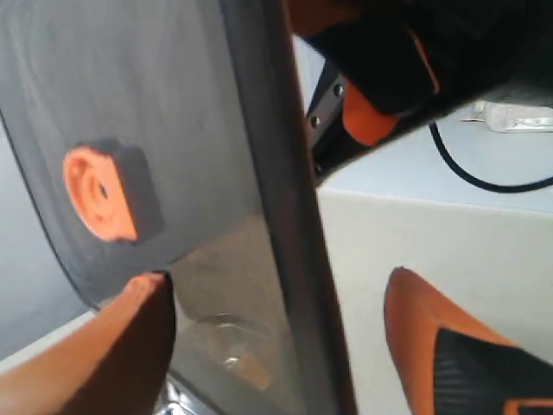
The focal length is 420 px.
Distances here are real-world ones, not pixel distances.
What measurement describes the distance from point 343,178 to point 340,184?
0.043m

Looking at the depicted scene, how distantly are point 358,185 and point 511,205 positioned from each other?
382 mm

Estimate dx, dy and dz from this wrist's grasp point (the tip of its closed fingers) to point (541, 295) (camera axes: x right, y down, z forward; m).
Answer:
(0.363, 0.115, 0.470)

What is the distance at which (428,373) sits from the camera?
3.53 inches

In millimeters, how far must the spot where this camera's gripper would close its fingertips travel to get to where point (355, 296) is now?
565

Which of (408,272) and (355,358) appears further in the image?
(355,358)

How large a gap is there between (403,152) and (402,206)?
0.226 m

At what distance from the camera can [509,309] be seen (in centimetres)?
57.2

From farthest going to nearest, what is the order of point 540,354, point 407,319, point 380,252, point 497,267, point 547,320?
1. point 380,252
2. point 497,267
3. point 547,320
4. point 540,354
5. point 407,319

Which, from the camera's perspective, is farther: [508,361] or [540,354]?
[540,354]

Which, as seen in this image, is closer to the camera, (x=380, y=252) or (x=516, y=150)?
(x=380, y=252)

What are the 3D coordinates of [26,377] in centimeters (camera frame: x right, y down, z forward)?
(-4.0, 3.0, 6.8)

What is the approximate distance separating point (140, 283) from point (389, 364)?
0.477m

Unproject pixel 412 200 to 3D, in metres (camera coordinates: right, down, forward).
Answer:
(0.323, 0.029, 1.006)

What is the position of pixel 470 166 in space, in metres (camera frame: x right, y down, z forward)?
(0.449, -0.049, 0.986)

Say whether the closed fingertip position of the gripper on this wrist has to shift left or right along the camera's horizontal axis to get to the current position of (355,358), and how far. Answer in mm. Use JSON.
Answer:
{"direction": "right", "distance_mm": 97}

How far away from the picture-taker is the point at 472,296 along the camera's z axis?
61.2cm

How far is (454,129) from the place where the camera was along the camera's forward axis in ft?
3.438

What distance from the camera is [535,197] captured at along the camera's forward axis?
2.745 feet

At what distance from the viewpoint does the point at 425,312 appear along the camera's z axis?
91mm

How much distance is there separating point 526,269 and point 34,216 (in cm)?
78.9

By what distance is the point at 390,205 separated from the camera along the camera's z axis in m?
0.998

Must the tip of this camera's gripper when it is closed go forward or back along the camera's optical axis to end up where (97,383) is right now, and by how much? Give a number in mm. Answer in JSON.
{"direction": "back", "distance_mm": 49}

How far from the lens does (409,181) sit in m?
1.080

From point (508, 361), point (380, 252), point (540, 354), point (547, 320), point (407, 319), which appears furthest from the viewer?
point (380, 252)

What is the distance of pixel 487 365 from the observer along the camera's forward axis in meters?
0.072

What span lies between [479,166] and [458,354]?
989 mm
